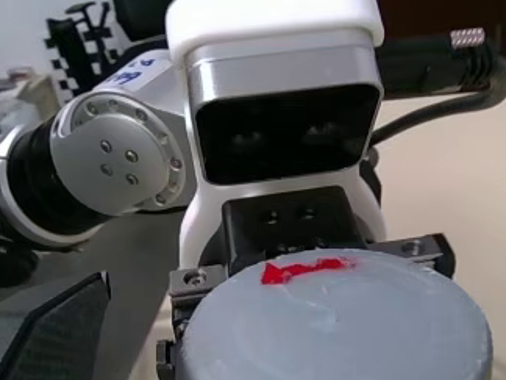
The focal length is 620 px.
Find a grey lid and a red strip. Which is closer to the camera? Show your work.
Grey lid: at (345, 376), depth ≈ 8.1 cm
Red strip: at (275, 274), depth ≈ 10.7 cm
Compare the depths: 8.1 < 10.7
Closer: grey lid
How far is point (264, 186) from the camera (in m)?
0.164
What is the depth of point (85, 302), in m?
0.090
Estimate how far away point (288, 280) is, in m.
0.104
